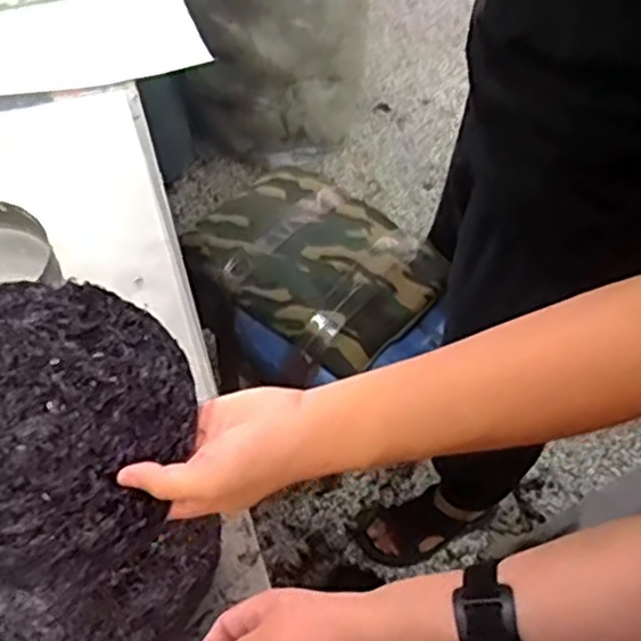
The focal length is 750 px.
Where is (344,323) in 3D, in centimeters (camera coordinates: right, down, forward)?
(3.2, 0.5, 103.5)

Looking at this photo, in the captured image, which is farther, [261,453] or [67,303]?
[67,303]

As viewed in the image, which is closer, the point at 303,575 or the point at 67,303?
the point at 67,303

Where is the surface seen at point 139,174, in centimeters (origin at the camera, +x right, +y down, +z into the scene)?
(-23.4, -18.8, 95.2)

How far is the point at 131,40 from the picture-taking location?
1118 mm

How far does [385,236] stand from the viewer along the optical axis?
1.118 metres

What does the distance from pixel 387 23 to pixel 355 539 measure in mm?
1560

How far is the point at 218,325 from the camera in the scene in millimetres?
1153

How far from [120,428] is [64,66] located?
798 millimetres

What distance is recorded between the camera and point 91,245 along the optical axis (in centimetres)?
91.1

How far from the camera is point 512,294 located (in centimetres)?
72.0

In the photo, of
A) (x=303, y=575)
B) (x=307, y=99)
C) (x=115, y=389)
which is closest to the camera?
(x=115, y=389)

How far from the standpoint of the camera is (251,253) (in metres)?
1.107

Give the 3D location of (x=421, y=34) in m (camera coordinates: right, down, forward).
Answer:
(0.298, -0.847, 2.235)

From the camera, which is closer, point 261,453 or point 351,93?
point 261,453

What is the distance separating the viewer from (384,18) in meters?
2.246

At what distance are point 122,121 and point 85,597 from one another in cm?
65.3

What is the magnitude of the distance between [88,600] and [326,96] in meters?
1.462

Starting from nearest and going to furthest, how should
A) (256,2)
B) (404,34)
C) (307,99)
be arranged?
(256,2) < (307,99) < (404,34)

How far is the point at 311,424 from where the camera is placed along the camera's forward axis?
43.8cm

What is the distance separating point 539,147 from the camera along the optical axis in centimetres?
58.3

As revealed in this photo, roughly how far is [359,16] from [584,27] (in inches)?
55.55

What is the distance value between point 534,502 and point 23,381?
1199mm
